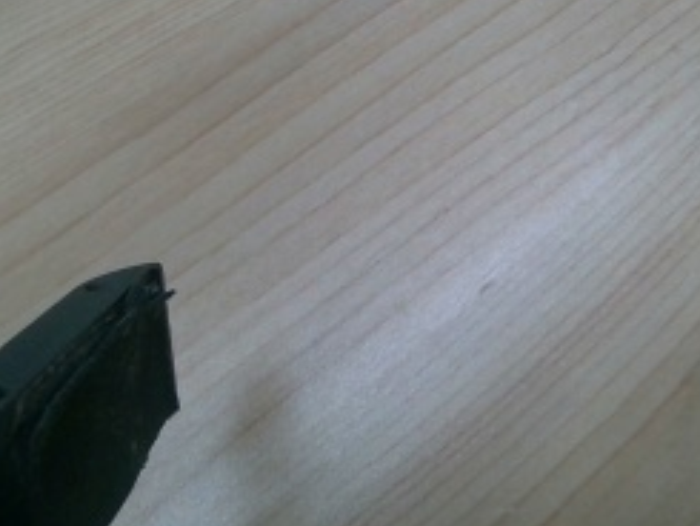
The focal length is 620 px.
Question: Give the depth of pixel (21, 501) relative to the camera. Measure in meters.
Answer: 0.061

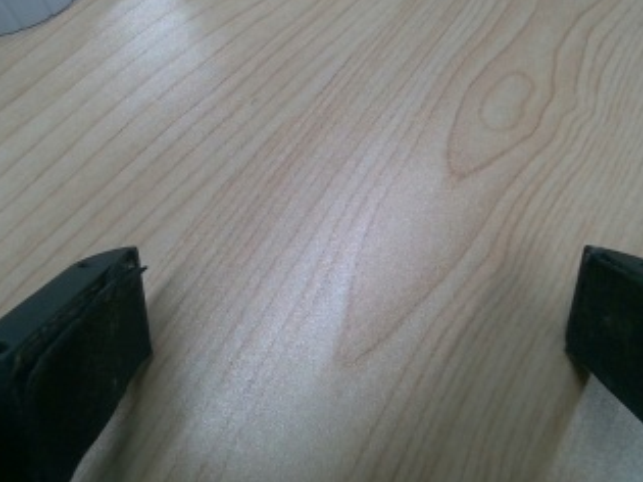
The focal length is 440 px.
Question: Give the depth of pixel (47, 103) relative to the camera. Measure in meters.
Answer: 0.123

